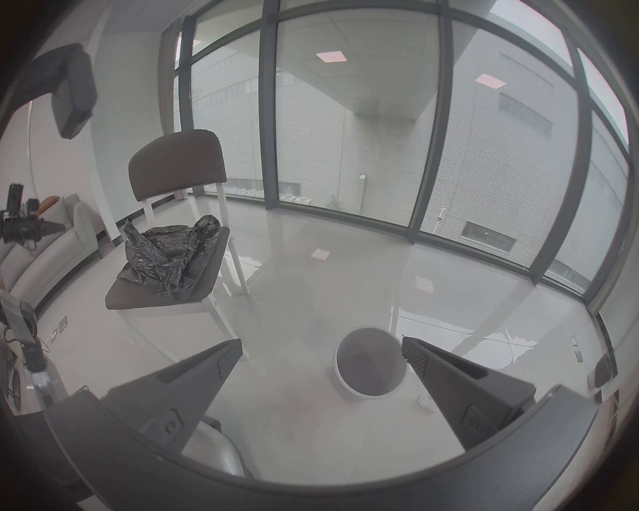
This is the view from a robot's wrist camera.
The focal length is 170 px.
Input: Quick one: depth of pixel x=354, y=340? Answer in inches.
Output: 21.0 in
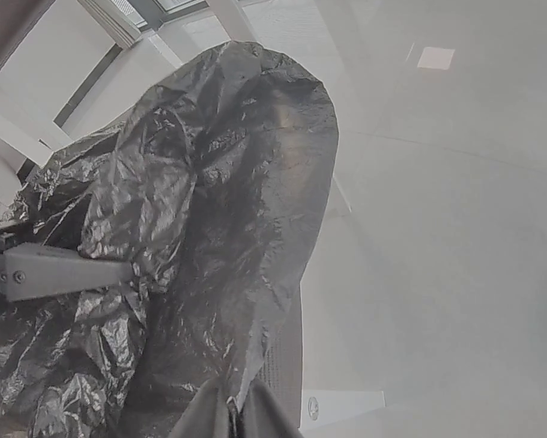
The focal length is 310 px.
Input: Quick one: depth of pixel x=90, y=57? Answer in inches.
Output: 82.7 in
